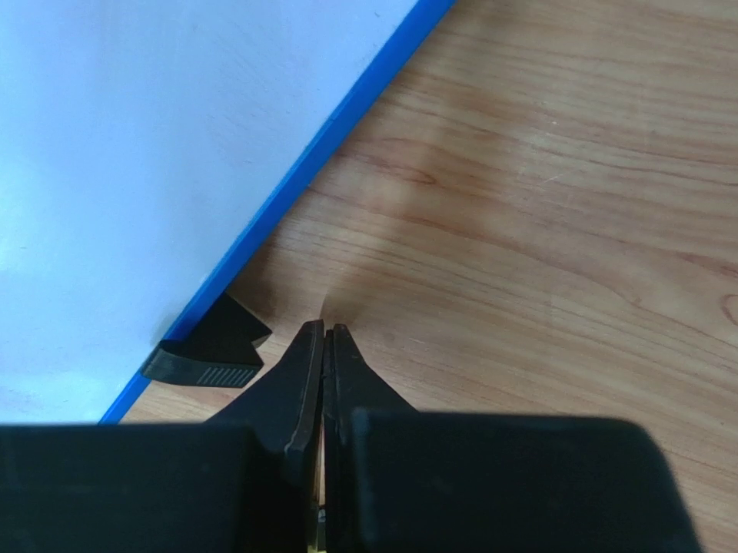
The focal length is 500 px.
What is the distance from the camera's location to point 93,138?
0.404 ft

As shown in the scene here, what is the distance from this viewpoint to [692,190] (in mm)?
123

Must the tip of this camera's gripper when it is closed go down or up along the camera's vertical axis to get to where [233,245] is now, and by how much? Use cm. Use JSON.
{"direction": "up", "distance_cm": 2.5}

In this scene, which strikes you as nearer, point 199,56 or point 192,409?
point 199,56

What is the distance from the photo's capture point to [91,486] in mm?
31

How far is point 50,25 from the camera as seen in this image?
109 mm

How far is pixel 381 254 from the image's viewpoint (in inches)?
5.60

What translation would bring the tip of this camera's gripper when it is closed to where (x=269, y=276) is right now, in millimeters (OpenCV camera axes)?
(-16, -17, 2)

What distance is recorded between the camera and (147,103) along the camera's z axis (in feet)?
0.389

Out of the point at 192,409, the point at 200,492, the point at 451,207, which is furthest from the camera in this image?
the point at 192,409

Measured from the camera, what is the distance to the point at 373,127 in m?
0.126

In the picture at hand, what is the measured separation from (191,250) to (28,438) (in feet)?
0.367

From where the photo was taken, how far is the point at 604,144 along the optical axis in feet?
0.397

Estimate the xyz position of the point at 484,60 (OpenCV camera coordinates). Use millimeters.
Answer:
(26, -50, 116)

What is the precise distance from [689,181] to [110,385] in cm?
18.4

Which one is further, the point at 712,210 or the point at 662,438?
the point at 662,438

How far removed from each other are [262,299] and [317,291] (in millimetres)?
19

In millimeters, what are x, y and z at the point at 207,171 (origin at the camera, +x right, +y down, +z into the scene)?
(-43, -28, 128)

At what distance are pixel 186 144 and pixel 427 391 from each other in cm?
10.4

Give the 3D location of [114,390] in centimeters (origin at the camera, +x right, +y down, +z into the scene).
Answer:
(-9.2, 4.1, 17.0)

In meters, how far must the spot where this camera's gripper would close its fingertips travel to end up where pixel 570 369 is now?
0.074

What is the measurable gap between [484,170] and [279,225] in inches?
2.29

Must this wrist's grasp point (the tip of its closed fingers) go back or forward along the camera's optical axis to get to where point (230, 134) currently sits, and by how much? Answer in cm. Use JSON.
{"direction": "back", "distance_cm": 2.6}

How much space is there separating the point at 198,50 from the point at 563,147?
89 mm

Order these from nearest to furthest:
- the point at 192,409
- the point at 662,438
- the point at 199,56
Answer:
the point at 199,56
the point at 662,438
the point at 192,409

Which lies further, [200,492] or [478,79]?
[478,79]

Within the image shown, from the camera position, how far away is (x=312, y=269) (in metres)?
0.147
